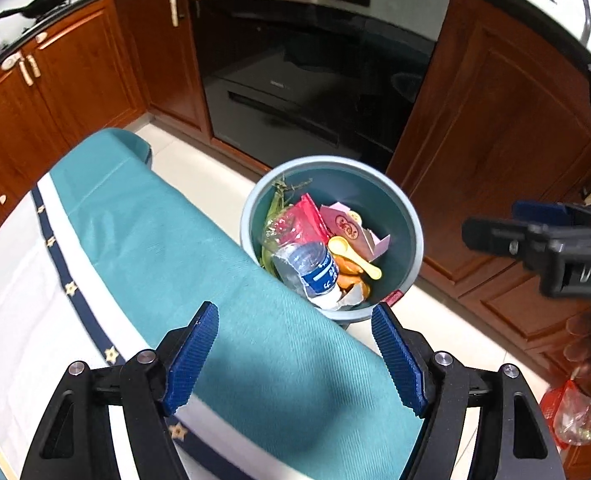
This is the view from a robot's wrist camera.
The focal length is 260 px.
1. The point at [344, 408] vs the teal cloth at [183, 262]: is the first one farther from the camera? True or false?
false
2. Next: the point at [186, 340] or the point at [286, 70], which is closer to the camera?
point at [186, 340]
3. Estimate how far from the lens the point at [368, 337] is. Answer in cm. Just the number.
66.9
